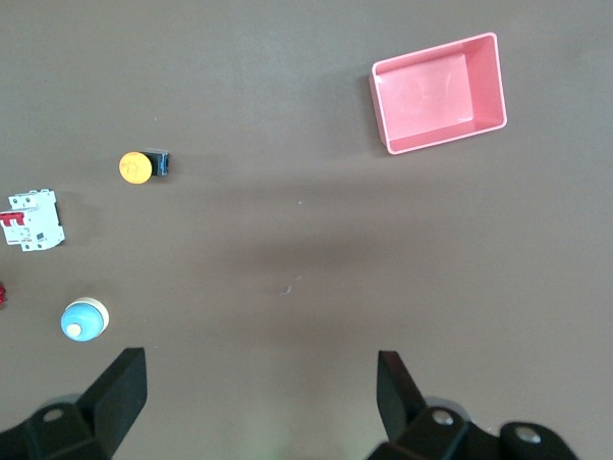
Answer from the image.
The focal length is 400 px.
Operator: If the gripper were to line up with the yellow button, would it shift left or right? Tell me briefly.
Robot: For the yellow button, it's left.
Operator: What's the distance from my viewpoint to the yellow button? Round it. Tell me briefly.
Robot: About 19 in from the camera.
